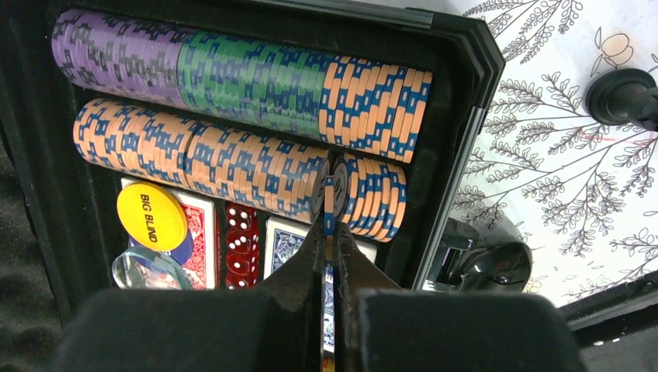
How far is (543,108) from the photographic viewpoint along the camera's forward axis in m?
0.158

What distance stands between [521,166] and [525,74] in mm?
45

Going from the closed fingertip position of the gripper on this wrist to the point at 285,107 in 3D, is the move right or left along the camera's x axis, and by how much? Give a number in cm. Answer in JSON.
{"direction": "left", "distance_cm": 1.9}

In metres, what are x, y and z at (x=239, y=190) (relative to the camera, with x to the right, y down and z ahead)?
(-0.046, 0.000, 0.165)

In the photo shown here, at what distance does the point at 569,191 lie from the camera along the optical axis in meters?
0.170

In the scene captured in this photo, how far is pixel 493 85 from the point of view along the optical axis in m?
0.115

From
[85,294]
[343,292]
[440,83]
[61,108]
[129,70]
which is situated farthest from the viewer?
[85,294]

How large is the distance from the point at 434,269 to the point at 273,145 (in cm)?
9.8

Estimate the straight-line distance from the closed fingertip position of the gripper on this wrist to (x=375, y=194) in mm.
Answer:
27

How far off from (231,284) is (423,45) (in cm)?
18.6

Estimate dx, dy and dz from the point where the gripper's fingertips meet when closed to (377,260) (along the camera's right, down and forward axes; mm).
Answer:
(26, 20, 36)

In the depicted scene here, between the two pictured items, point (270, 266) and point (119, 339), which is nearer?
point (119, 339)

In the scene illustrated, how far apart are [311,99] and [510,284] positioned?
0.141m

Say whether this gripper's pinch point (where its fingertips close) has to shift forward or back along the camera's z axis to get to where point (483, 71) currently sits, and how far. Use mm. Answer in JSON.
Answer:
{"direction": "back", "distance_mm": 36}

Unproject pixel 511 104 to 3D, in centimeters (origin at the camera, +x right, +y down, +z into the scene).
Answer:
(8.7, -4.1, 16.1)

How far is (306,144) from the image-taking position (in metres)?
0.170

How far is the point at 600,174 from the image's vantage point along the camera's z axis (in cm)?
16.3

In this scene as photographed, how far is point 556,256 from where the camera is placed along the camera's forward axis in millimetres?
186

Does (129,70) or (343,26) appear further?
(129,70)

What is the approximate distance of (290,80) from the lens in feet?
0.451

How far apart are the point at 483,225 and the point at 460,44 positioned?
11.2 cm

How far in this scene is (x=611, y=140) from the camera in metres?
0.156

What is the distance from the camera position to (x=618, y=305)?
0.621 ft

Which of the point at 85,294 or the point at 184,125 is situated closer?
the point at 184,125

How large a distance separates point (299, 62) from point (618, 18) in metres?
0.133

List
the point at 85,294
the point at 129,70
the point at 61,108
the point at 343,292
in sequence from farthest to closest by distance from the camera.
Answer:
the point at 85,294, the point at 61,108, the point at 129,70, the point at 343,292

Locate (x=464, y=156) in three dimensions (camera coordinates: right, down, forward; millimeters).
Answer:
(50, -13, 126)
